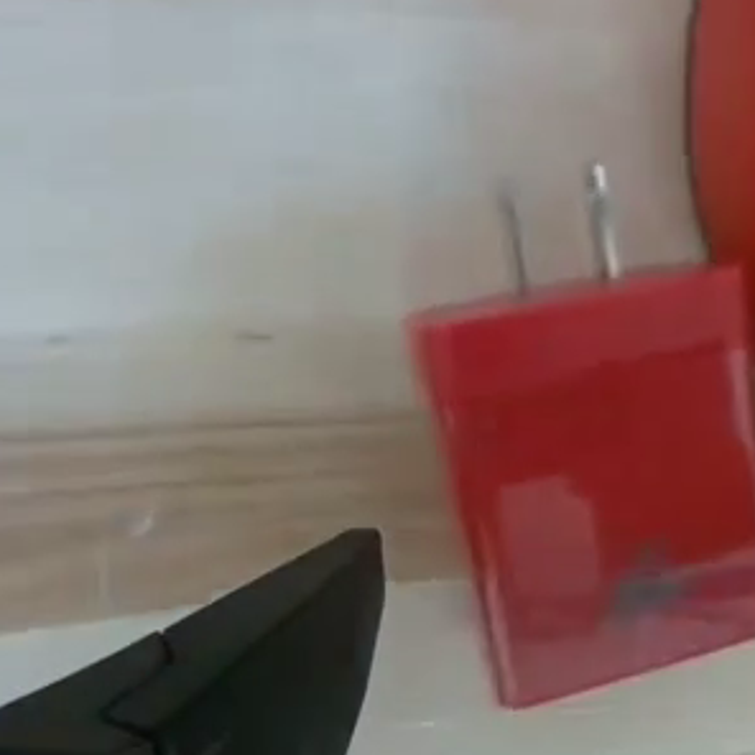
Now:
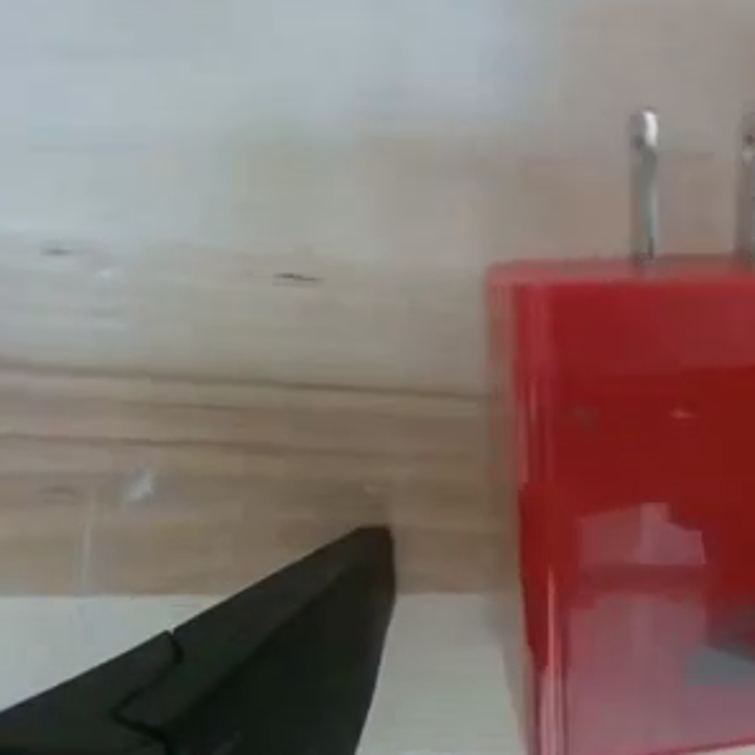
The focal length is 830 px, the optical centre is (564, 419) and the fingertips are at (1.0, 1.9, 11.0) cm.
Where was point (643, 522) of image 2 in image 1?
[552, 498]
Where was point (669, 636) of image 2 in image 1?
[589, 580]
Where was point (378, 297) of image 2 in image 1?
[323, 346]
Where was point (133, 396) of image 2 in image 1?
[128, 450]
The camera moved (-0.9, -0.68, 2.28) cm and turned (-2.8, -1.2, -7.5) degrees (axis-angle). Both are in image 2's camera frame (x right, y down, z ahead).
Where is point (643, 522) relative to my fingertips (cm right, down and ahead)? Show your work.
Match in image 1: (552, 498)
Lens distortion: small
With the camera's turn undone = (552, 498) rotated by (2.8, 1.2, 7.5) degrees = (562, 456)
Disparity in x = 562 - 643 = -81 px
Pixels from centre = 562 - 564 = -2 px
Depth = (focal length · move right - pixels from centre · move ahead) / disparity = (830 · (-0.9) - (-2) · 2.28) / (-81) = (-747 - (-4.56)) / (-81) = -742.44 / (-81) = 9.2 cm
Right of the camera = (x - centre x) · depth / focal length = (643 - 564) · 9.2 / 830 = 0.9 cm
Down from the camera = (y - centre y) · depth / focal length = (522 - 419) · 9.2 / 830 = 1.1 cm
From the fingertips = (right, down, depth) - fingertips = (0.9, 1.1, 9.2) - (1.0, 1.9, 11.0) = (-0.1, -0.8, -1.8) cm
Between the fingers? maybe
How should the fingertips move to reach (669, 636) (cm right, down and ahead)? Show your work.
Match in image 1: (589, 580)
Lens distortion: small
With the camera's turn undone = (589, 580) rotated by (2.8, 1.2, 7.5) degrees = (588, 541)
Disparity in y = 541 - 636 = -95 px
Pixels from centre = 541 - 419 = 122 px
Depth = (focal length · move down - pixels from centre · move ahead) / disparity = (830 · (-0.68) - 122 · 2.28) / (-95) = (-564.4 - 278.16) / (-95) = -842.56 / (-95) = 8.9 cm
Right of the camera = (x - centre x) · depth / focal length = (669 - 564) · 8.9 / 830 = 1.1 cm
Down from the camera = (y - centre y) · depth / focal length = (636 - 419) · 8.9 / 830 = 2.3 cm
From the fingertips = (right, down, depth) - fingertips = (1.1, 2.3, 8.9) - (1.0, 1.9, 11.0) = (0.1, 0.4, -2.1) cm
Between the fingers? yes
